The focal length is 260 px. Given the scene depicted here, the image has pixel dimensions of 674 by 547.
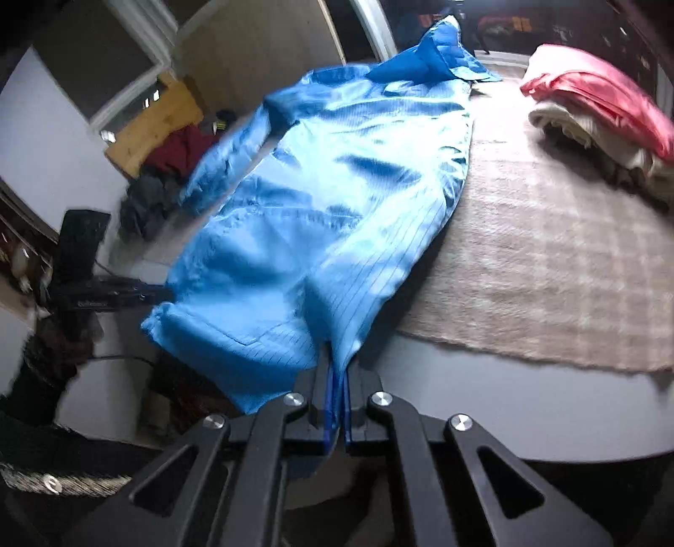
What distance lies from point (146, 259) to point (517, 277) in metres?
0.613

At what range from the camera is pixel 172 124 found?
65.8 centimetres

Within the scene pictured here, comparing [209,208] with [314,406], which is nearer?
[314,406]

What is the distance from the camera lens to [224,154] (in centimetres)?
40.3

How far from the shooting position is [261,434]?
63 mm

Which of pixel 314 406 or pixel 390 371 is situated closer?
pixel 314 406

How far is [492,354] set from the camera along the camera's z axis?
15.3 centimetres

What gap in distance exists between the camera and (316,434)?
0.070 meters

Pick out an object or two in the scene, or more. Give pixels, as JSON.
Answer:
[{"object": "rug", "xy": [548, 269]}]

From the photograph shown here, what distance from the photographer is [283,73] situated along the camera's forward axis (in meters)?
0.518

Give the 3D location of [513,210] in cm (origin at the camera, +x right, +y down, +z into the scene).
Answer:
(16.9, -6.8, 20.0)

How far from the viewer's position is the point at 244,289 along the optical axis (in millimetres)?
202

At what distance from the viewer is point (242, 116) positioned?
65.0 cm

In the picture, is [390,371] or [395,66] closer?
[390,371]

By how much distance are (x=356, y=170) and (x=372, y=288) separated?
0.166 m

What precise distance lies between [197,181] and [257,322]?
35.5cm

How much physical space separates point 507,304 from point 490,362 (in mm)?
47

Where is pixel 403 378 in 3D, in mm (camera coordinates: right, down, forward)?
(47, 69, 171)
